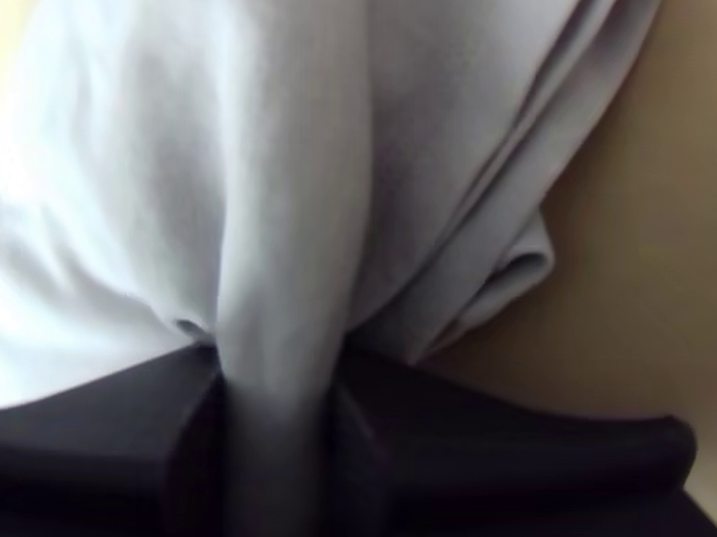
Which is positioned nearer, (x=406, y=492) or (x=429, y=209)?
(x=406, y=492)

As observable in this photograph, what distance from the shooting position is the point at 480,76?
81 mm

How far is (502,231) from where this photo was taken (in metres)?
0.082

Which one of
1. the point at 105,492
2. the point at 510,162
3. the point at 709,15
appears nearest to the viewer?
the point at 105,492

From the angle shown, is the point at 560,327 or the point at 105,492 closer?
the point at 105,492

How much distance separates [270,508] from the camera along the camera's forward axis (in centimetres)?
7.9

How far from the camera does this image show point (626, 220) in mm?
76

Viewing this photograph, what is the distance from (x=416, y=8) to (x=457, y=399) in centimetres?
6.3

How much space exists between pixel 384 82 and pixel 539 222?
3.5 cm

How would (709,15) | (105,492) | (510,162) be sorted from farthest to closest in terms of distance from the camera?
1. (510,162)
2. (709,15)
3. (105,492)

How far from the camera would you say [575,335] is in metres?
0.083

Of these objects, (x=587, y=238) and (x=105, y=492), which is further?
(x=587, y=238)

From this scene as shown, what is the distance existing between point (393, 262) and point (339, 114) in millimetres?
27

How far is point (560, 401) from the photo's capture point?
8.5cm

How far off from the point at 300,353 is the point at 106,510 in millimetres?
43

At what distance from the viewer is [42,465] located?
0.114ft

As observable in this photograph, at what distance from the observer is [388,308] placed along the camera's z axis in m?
0.095

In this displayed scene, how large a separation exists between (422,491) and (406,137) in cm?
6.3

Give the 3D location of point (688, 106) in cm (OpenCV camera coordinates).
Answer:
(4.8, -2.1, 6.6)

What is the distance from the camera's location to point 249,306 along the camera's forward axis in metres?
0.077

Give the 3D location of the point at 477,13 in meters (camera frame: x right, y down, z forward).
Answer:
(0.020, -0.040, 0.081)

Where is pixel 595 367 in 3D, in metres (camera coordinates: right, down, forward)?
(0.038, 0.016, 0.081)

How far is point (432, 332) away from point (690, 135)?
5.1 cm
